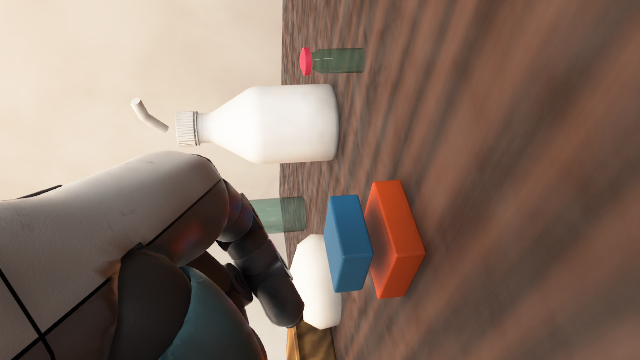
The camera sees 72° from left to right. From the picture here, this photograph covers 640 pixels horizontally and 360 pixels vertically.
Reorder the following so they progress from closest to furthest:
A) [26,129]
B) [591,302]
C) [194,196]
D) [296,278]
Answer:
[194,196]
[591,302]
[296,278]
[26,129]

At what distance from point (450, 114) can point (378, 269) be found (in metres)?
0.13

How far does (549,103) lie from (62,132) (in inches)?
66.63

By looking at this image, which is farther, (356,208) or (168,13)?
(168,13)

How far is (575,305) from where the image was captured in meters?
0.16

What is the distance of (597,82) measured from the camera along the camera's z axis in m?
0.14

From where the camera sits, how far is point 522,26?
174 millimetres

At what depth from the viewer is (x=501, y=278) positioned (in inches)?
7.92

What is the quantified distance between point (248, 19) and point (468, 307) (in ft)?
4.11

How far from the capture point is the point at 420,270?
29.8 centimetres

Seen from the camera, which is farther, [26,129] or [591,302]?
[26,129]

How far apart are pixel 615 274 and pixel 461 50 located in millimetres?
130

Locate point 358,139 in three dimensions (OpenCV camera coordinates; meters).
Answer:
(0.039, -0.041, 0.438)

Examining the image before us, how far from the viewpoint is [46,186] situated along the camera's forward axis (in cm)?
171.8

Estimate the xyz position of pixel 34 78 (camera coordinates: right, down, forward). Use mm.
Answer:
(-886, -315, 1356)

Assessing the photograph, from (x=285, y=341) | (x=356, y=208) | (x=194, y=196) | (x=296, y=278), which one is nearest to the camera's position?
(x=194, y=196)

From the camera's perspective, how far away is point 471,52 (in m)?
0.21

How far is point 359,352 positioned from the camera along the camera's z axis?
0.50 metres

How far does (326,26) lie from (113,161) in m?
1.38

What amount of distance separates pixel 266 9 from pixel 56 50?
25.01 inches

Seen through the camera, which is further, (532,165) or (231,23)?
(231,23)

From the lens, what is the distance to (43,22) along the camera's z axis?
122.9 cm

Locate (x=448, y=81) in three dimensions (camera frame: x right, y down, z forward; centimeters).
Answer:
(7.1, -5.4, 24.0)
